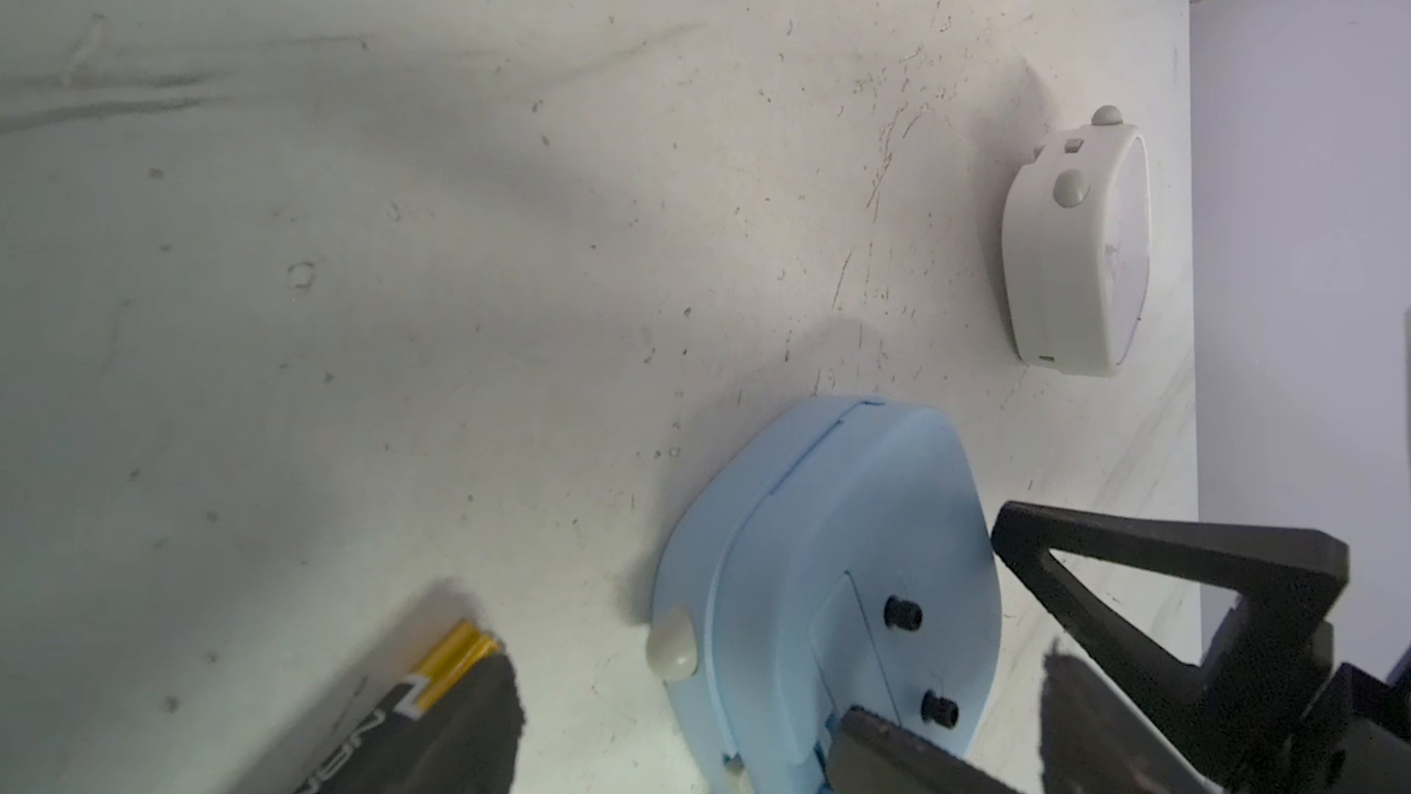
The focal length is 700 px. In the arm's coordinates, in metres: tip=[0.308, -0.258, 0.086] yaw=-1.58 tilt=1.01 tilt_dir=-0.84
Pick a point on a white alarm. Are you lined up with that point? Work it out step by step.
White alarm: pixel (1075, 209)
Going straight down, the gripper lands at: (529, 609)
Offset right in the image ≈ 0.194 m
Offset up in the image ≈ 0.106 m
Image right, in the arm's axes = (cos(yaw), sin(yaw)) = (cos(-1.58), sin(-1.58)) = (-0.009, -1.000)
Image up, in the arm's axes = (-sin(yaw), cos(yaw)) = (1.000, -0.009)
Move = offset right × image right + offset up × image up = 0.194 × (-0.009, -1.000) + 0.106 × (1.000, -0.009) = (0.104, -0.195) m
Goal = tip + move = (0.308, -0.258) + (0.104, -0.195) = (0.412, -0.453) m
Length of the move = √(0.104² + (-0.195)²) = 0.221 m
Lined up (within 0.02 m)? 0.221 ≥ 0.02, so no
